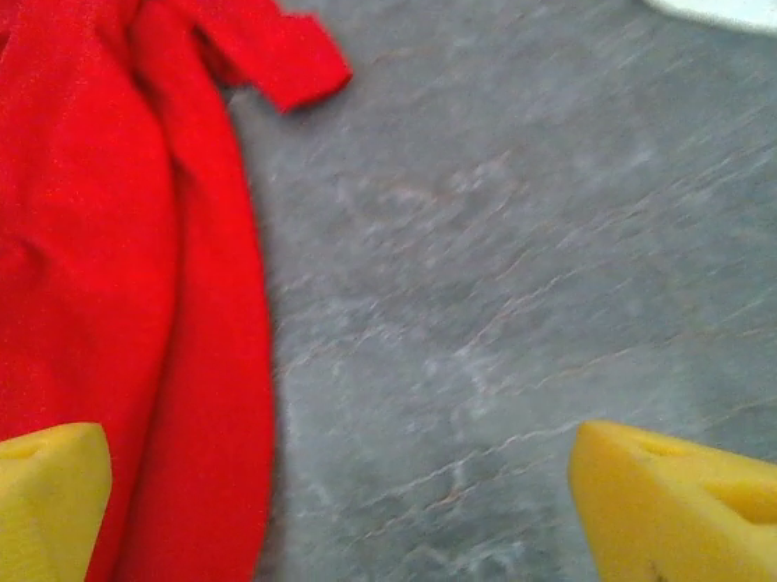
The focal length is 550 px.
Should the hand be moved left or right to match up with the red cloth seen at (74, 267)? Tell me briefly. Looks like left.
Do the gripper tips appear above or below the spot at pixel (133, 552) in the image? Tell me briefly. In the image, the gripper tips are above the spot at pixel (133, 552).
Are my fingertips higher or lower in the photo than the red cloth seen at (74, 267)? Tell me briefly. In the photo, the fingertips appear lower than the red cloth seen at (74, 267).
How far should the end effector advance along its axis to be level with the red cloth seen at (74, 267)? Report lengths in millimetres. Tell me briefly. 145mm.
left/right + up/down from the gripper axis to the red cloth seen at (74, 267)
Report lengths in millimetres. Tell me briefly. Move the gripper 117mm to the left and 44mm down.
